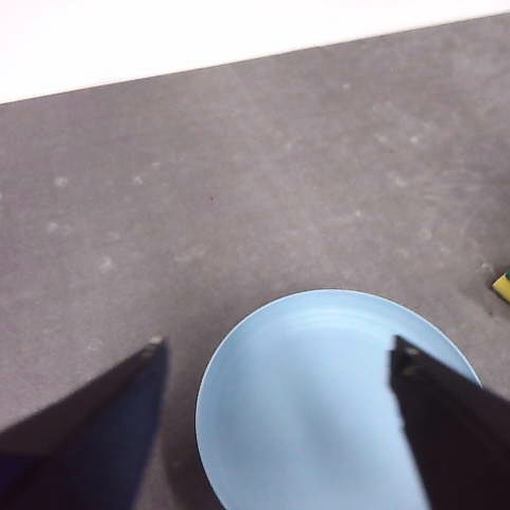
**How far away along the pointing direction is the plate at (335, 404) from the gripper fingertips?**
18.2 centimeters

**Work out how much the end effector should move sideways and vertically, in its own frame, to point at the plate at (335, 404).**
right: 4.1 centimeters, down: 15.7 centimeters

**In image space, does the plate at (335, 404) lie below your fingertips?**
yes

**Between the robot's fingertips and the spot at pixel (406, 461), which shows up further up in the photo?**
the robot's fingertips

